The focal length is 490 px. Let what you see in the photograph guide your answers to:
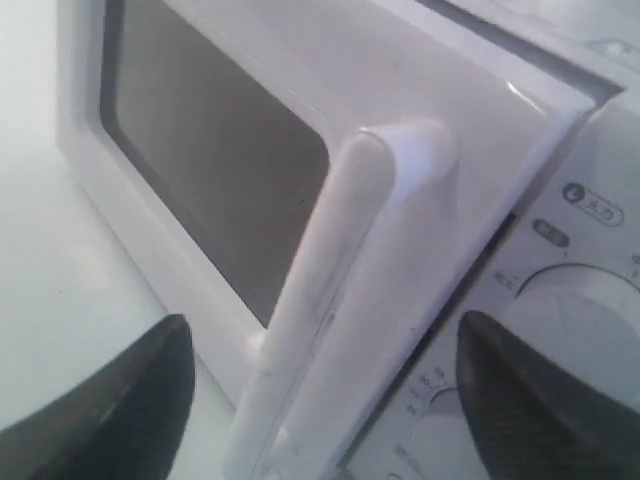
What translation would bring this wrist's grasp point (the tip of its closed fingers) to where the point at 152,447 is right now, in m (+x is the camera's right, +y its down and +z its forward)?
(-0.033, 0.010, -0.025)

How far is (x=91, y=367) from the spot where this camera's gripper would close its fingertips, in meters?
0.229

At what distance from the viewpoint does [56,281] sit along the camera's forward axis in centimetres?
33.3

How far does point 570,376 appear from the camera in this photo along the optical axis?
8.7cm

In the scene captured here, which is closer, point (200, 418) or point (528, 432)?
point (528, 432)

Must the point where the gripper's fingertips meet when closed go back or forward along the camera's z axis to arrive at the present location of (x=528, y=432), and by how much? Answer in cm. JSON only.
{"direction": "back", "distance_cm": 3.6}

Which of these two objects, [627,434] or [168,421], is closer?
[627,434]

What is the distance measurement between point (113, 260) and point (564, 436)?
34.5 cm

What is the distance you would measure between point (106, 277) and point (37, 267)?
4.4 cm

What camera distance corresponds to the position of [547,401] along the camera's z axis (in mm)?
79

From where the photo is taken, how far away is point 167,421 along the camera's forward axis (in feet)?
0.336

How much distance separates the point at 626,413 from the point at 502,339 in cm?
2.8

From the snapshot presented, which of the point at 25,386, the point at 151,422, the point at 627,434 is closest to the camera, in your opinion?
the point at 627,434

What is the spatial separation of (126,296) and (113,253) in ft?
0.141

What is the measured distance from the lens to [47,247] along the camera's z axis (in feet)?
1.160

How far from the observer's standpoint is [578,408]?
0.076 meters

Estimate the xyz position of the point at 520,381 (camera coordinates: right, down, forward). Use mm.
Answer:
(35, 28, 87)

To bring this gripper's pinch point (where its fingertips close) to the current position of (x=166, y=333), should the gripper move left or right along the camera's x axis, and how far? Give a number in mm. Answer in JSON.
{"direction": "left", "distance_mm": 34}

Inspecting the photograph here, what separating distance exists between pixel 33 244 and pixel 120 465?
1.047ft

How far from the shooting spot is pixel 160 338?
10.4 centimetres

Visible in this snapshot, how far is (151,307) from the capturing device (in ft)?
1.120

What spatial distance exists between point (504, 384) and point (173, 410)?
0.068 m

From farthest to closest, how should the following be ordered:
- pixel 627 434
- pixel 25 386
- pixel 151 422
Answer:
pixel 25 386, pixel 151 422, pixel 627 434

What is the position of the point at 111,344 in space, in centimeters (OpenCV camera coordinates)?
(-13.0, 7.8, 31.1)

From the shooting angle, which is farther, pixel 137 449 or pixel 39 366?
pixel 39 366

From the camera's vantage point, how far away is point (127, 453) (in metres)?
0.085

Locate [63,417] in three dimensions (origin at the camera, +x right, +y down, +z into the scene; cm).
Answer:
(-3.9, 3.0, 7.6)
